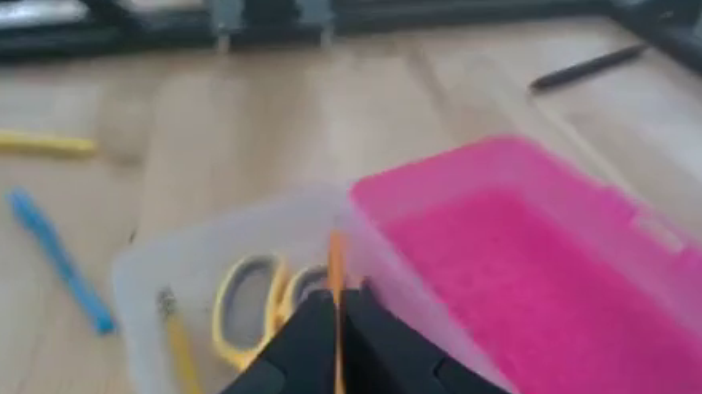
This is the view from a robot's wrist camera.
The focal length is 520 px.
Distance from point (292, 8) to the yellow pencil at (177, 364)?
413 millimeters.
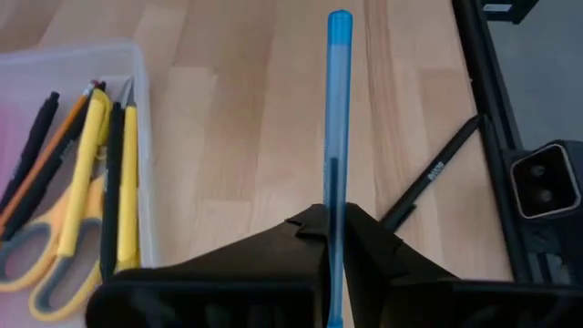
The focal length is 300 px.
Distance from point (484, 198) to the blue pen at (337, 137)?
191 millimeters.
